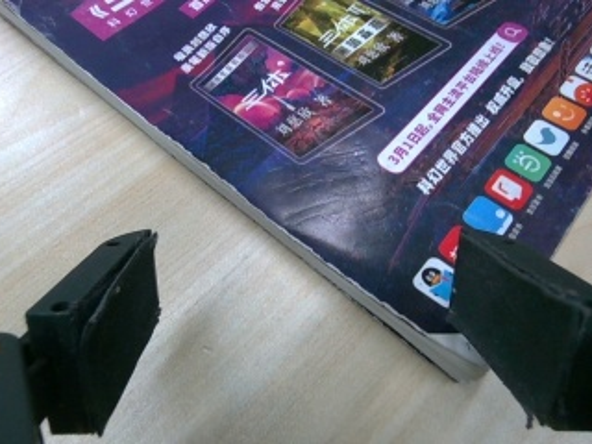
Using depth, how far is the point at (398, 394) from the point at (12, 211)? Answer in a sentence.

The 3D distance between the point at (398, 394) and the point at (12, 211) comes to 13.7 cm.

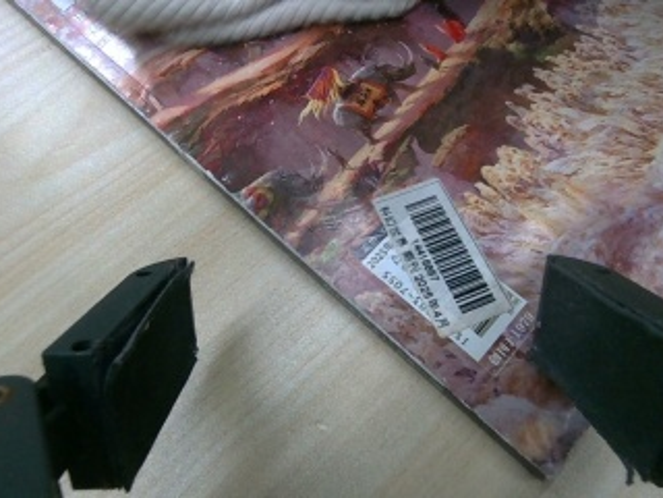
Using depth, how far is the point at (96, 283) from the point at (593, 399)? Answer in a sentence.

The 3D distance between the point at (96, 283) and the point at (593, 399) comes to 12.0 cm.

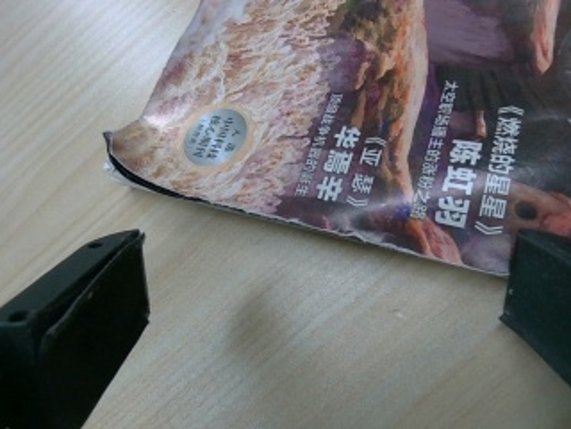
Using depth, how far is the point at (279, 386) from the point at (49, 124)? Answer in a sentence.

The 3D distance between the point at (279, 386) and the point at (49, 124) comes to 15.9 cm.

